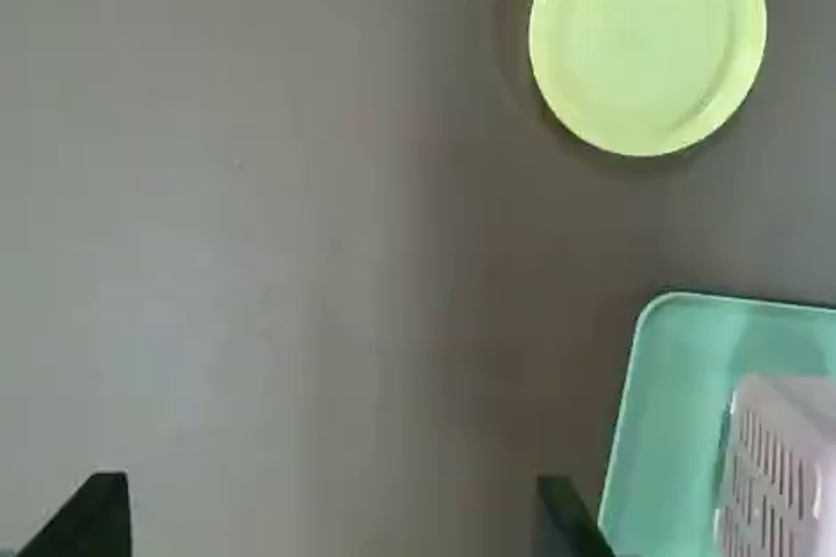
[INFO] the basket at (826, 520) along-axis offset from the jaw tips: 172 mm
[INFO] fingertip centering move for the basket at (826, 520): right: 227 mm / down: 98 mm
